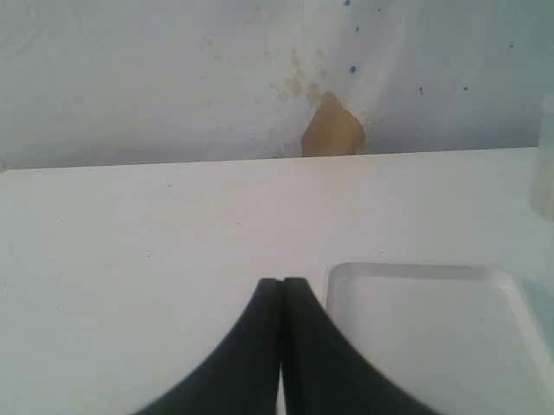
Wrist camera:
(1) The spot at pixel [384, 14] to the spot at pixel [171, 203], how far? (Unit: millimeters)
Solution: about 387 mm
(2) i need the depth for the tray at pixel [415, 275]
(Unit: millimeters)
Solution: about 415 mm
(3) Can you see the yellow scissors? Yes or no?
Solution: no
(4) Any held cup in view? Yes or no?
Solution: no
(5) Please give distance of the spot at pixel [138, 174] from the spot at pixel [135, 84]. (Unit: millimeters)
Solution: about 140 mm
